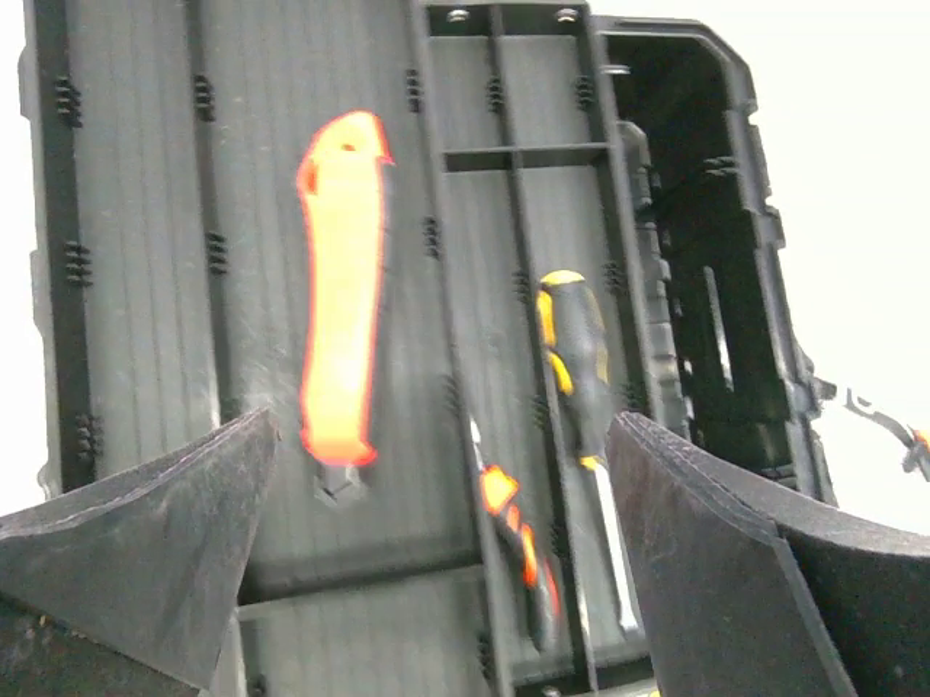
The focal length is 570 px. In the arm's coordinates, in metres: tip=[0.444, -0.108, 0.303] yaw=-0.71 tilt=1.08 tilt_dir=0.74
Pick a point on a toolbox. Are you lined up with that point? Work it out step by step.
Toolbox: at (698, 219)
Where the gripper would land if lowered vertically: (401, 442)
Offset right in the picture ≈ 0.234 m
Offset up in the picture ≈ 0.175 m
Picture right, in the arm's axes = (cos(yaw), sin(yaw)) = (cos(-0.71), sin(-0.71)) = (0.758, -0.652)
Picture up, in the arm's axes = (-sin(yaw), cos(yaw)) = (0.652, 0.758)
Move = offset right × picture right + offset up × picture up = 0.234 × (0.758, -0.652) + 0.175 × (0.652, 0.758) = (0.291, -0.020) m
Target = tip + move = (0.444, -0.108) + (0.291, -0.020) = (0.735, -0.128) m
Distance to move = √(0.291² + (-0.020)²) = 0.292 m
Lined up (within 0.02 m)? 0.292 ≥ 0.02, so no
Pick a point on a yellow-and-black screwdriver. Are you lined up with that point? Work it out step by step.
Yellow-and-black screwdriver: at (576, 349)
Where the gripper would land if lowered vertically: (401, 442)
Offset right in the picture ≈ 0.091 m
Offset up in the picture ≈ 0.049 m
Picture right, in the arm's axes = (cos(yaw), sin(yaw)) = (cos(-0.71), sin(-0.71)) = (0.758, -0.652)
Picture up, in the arm's axes = (-sin(yaw), cos(yaw)) = (0.652, 0.758)
Move = offset right × picture right + offset up × picture up = 0.091 × (0.758, -0.652) + 0.049 × (0.652, 0.758) = (0.101, -0.022) m
Target = tip + move = (0.444, -0.108) + (0.101, -0.022) = (0.545, -0.130) m
Distance to move = √(0.101² + (-0.022)²) = 0.103 m
Lined up (within 0.02 m)? 0.103 ≥ 0.02, so no
